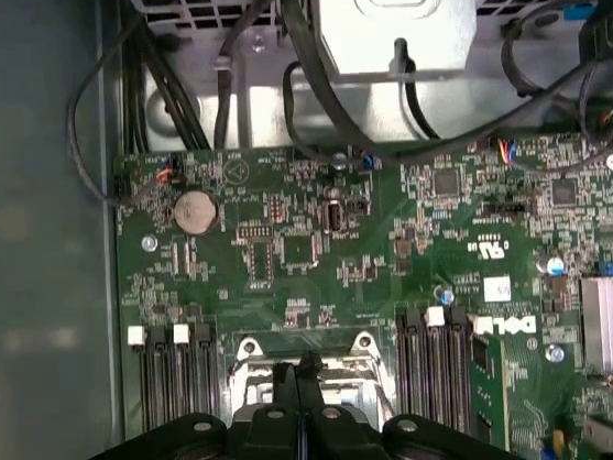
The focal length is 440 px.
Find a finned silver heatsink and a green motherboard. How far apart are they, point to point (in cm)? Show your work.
Finned silver heatsink: pixel (602, 294), depth ≈ 20.2 cm
Green motherboard: pixel (430, 277), depth ≈ 21.5 cm
Offset in the image plane ≈ 7.6 cm
Depth offset = 21.5 − 20.2 = 1.3 cm
Total distance = √(offset in the image plane² + depth offset²) = √(7.6² + 1.3²) = 7.7 cm
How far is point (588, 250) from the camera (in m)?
0.215
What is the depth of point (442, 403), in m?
0.209
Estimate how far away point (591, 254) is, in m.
0.215
